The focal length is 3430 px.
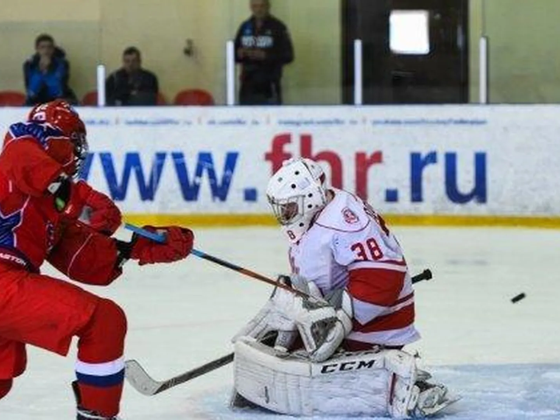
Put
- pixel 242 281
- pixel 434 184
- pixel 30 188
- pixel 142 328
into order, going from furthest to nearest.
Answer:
pixel 434 184 → pixel 242 281 → pixel 142 328 → pixel 30 188

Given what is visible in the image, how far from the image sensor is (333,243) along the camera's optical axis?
805cm

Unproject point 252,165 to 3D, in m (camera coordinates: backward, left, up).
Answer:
(-18.41, 0.14, 0.24)

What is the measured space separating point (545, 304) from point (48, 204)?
17.9ft

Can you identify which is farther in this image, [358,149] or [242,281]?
[358,149]

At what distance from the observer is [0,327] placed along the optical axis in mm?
6837

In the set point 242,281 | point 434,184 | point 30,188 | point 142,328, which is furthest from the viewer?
point 434,184

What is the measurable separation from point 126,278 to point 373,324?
562cm

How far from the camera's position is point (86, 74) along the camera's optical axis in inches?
782

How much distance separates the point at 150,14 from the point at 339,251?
1213 cm

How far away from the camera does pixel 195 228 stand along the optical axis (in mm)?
18048

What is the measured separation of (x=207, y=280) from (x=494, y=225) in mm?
4449

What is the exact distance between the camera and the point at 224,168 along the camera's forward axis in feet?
60.6

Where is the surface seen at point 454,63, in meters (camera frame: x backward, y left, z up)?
(-19.37, -0.98, 0.82)

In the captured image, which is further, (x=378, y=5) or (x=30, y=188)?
(x=378, y=5)

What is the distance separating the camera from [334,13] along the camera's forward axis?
1984 centimetres

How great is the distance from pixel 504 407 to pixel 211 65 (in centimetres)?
1139

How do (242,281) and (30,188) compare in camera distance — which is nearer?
(30,188)

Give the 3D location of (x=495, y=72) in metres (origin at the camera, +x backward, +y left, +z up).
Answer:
(-19.12, -1.20, 0.77)

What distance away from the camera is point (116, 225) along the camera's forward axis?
758 centimetres

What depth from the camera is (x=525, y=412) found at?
8397 millimetres

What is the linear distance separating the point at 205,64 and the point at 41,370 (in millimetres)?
10333

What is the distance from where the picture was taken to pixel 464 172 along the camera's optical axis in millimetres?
18092
